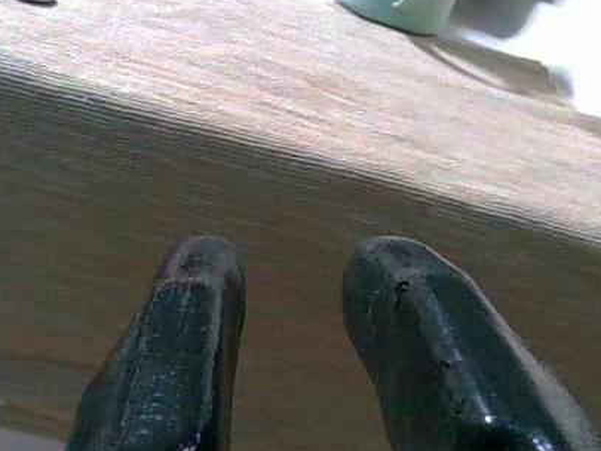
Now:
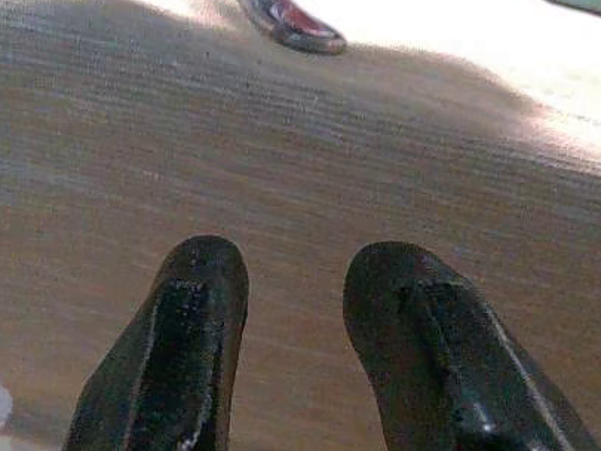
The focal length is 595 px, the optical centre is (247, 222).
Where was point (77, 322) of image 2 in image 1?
out of view
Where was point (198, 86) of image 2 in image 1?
[9, 87]
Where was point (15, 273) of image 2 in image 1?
out of view
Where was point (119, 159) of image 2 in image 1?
out of view
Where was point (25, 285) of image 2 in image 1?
out of view
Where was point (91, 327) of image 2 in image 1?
out of view
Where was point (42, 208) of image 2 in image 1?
out of view
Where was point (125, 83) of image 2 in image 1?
out of view
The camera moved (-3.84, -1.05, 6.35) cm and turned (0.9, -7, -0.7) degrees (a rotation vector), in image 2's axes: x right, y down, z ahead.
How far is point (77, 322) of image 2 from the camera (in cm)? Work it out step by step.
Match in image 1: out of view, so can't triangulate
Depth: about 16.1 cm
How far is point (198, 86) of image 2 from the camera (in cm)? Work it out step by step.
Match in image 1: (9, 87)
Lens distortion: small
Without the rotation = (9, 87) rotated by (-0.9, 7, 0.7) degrees = (92, 100)
Shift in x = 92 - 198 = -106 px
Pixels from centre = 92 - 247 = -155 px
Depth = (focal length * move right - pixels from centre * move ahead) / shift = (595 * (-3.84) - (-155) * 6.35) / (-106) = (-2284.8 - (-984.25)) / (-106) = -1300.55 / (-106) = 12.3 cm
